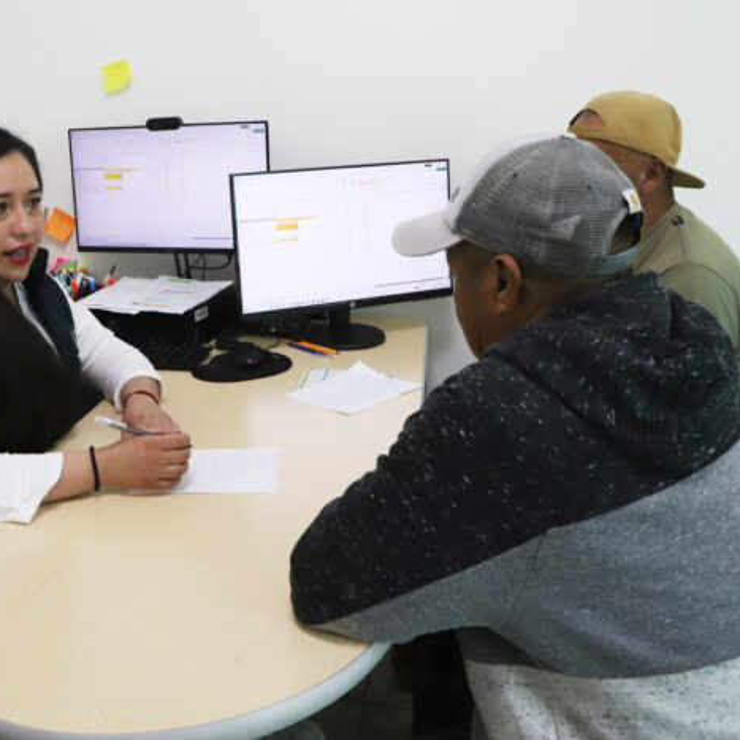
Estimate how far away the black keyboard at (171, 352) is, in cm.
198.9
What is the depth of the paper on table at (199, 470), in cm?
134.3
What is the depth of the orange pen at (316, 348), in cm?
199.9
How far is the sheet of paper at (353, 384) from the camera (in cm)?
170.4
